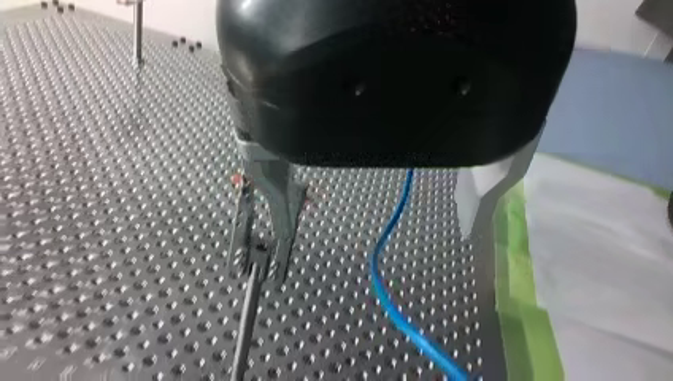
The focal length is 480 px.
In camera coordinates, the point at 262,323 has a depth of 37 cm.
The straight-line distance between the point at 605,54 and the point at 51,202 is 120 cm.
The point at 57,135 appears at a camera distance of 51 cm.
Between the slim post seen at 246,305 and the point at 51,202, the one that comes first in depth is the slim post seen at 246,305.
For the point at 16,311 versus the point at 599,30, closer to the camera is the point at 16,311.
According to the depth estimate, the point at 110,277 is 37 cm from the camera.
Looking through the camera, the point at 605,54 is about 116 cm away.
